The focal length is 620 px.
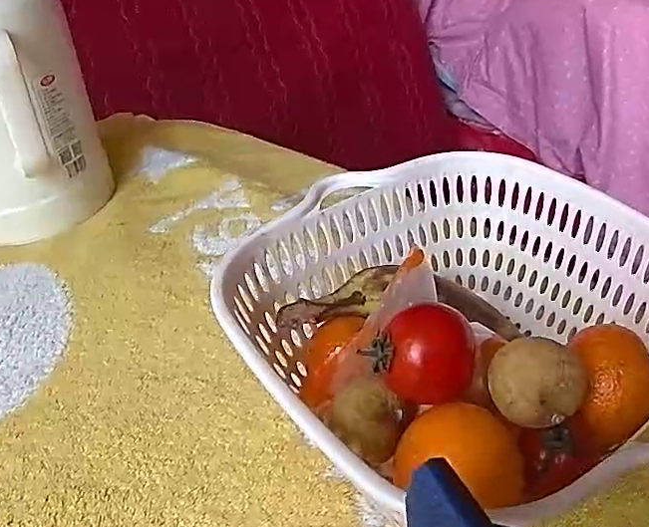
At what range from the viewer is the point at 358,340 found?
209mm

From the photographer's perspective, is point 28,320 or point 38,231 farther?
point 38,231

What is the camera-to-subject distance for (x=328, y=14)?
109.2cm

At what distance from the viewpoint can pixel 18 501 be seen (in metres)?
0.219

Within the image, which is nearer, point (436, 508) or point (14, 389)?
point (436, 508)

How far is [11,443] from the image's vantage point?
0.805ft

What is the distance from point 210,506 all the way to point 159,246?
0.653 ft

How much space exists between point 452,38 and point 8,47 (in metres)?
1.173

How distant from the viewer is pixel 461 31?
130.0 centimetres

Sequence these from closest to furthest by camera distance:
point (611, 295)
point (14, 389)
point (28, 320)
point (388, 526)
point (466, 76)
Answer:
point (388, 526) < point (611, 295) < point (14, 389) < point (28, 320) < point (466, 76)

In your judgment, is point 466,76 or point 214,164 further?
point 466,76

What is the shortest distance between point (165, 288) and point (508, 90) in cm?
106.6

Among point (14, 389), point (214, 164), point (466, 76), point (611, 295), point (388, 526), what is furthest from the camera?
point (466, 76)

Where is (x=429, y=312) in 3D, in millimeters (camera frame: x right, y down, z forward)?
(30, 13, 173)

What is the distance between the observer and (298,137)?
1.104m

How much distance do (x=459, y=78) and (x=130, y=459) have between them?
1.243 metres

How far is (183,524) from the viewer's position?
0.212m

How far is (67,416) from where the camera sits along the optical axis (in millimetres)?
260

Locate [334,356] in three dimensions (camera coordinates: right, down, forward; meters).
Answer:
(0.004, 0.035, 0.233)

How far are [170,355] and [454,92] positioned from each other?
1.190 metres

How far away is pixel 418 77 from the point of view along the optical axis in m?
1.231

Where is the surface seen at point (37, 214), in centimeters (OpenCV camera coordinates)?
(-20.0, -3.7, 39.8)

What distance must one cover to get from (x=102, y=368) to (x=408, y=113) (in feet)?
3.437
